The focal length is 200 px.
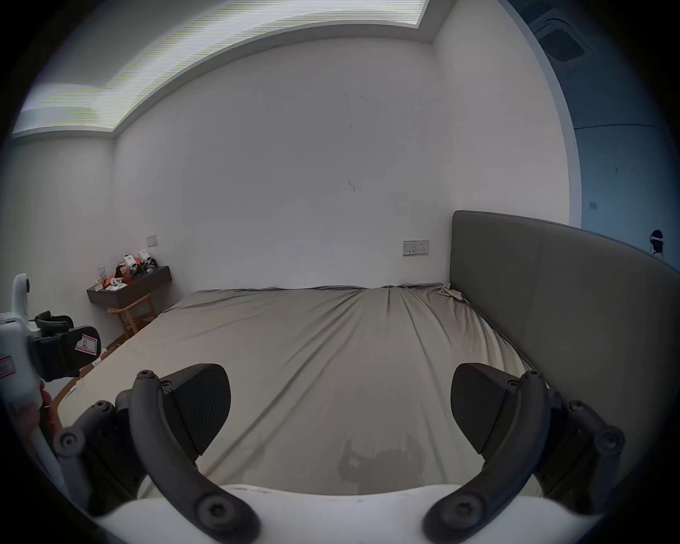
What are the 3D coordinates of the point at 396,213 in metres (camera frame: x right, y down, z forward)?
(0.351, -0.363, 1.175)

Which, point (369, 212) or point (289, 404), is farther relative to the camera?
point (369, 212)

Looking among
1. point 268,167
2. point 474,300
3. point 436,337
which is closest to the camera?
point 436,337

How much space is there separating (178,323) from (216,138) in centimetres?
125.1

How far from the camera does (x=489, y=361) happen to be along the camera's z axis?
1.830 feet

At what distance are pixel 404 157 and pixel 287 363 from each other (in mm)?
1252

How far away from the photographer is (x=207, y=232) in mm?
1256

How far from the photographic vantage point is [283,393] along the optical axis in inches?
21.19

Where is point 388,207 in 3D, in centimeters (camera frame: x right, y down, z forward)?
(29.8, -39.8, 116.6)

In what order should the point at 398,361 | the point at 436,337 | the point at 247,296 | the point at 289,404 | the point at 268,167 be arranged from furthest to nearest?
1. the point at 247,296
2. the point at 268,167
3. the point at 436,337
4. the point at 398,361
5. the point at 289,404

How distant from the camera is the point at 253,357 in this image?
701mm

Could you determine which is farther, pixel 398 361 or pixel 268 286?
pixel 268 286

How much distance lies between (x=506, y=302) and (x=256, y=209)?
1457 millimetres

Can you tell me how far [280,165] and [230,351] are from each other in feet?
3.52

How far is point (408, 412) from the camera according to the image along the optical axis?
449 mm

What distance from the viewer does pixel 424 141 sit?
101.3cm

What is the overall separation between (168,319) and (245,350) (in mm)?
714

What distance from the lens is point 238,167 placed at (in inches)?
43.66

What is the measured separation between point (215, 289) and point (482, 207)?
200.6cm

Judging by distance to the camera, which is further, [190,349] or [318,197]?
[318,197]

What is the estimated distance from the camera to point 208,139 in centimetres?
103.3

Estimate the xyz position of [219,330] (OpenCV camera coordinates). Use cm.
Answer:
(-60.6, 29.3, 86.8)

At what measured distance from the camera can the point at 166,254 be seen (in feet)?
4.34
